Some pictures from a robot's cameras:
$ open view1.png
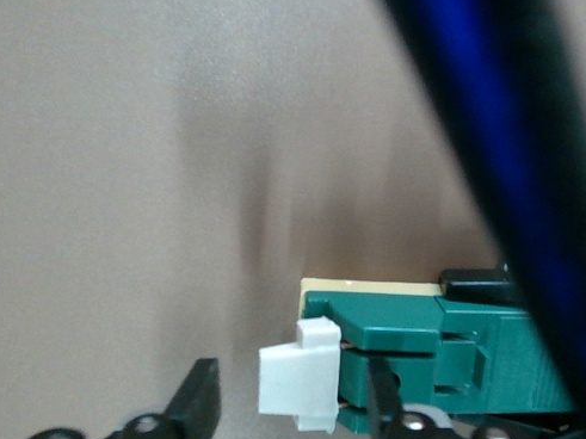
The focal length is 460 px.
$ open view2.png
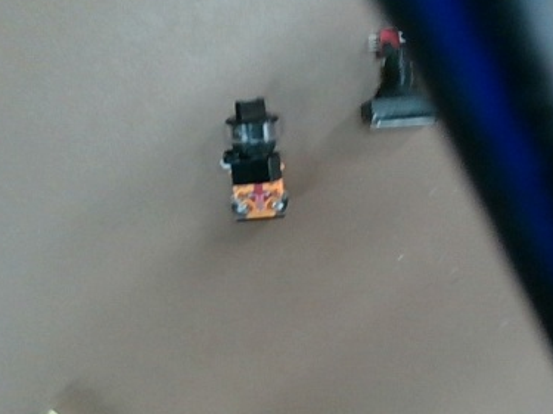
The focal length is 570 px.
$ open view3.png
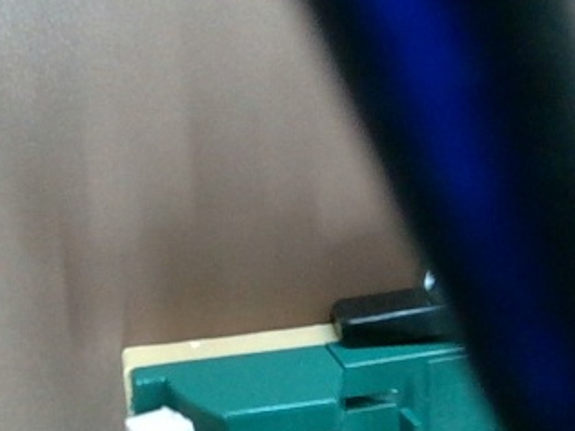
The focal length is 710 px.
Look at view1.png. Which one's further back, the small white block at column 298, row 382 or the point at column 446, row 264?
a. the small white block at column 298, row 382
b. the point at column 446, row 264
b. the point at column 446, row 264
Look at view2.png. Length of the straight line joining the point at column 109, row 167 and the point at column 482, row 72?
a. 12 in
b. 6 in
a. 12 in
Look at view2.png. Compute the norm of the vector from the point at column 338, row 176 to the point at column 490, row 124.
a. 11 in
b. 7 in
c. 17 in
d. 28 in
a. 11 in
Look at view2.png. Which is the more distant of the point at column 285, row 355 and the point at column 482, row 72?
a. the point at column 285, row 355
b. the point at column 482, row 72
a. the point at column 285, row 355
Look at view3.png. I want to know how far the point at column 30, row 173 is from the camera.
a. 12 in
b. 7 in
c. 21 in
b. 7 in
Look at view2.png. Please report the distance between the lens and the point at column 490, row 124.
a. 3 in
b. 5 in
b. 5 in
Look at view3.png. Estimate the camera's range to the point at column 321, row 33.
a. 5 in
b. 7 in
b. 7 in
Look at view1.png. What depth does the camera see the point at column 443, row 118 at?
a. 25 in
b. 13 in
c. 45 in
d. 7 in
d. 7 in
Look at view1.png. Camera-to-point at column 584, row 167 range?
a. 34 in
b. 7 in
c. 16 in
b. 7 in
